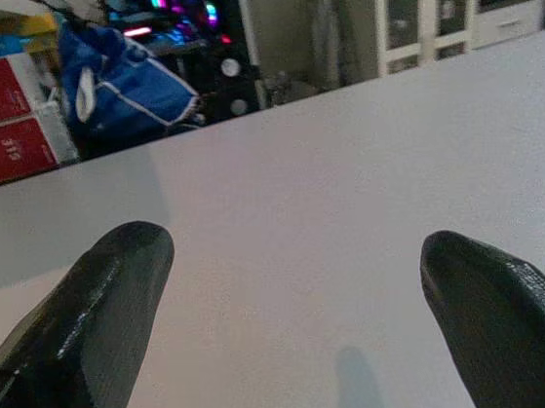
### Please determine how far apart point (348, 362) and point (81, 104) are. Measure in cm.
Best guess: 75 cm.

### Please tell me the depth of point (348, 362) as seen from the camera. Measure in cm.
It's 24 cm away.

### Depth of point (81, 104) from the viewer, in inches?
31 in or so.

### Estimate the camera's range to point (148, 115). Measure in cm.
Looks like 86 cm.

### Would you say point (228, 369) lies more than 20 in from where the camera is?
No.

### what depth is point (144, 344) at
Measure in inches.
It's about 3 in away.

